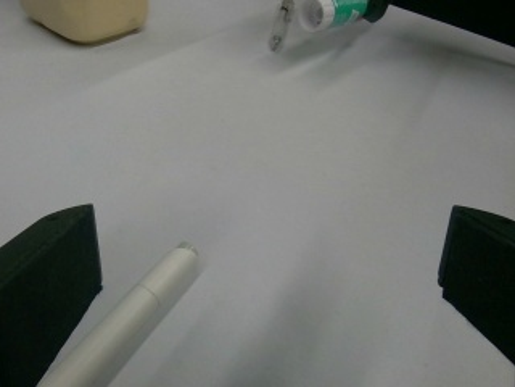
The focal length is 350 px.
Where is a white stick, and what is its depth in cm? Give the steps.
Position in the image: (131, 315)
Edge pixels: (111, 311), (142, 343)
Size in the image = sqrt((142 - 111)**2 + (343 - 311)**2) = 45 px
Real size ~ 1.7 cm
Depth = focal length * real size / size in the image = 350 * 1.7 / 45 = 13.2 cm
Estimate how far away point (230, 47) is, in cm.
31.8
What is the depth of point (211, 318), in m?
0.143
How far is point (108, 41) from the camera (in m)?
0.286
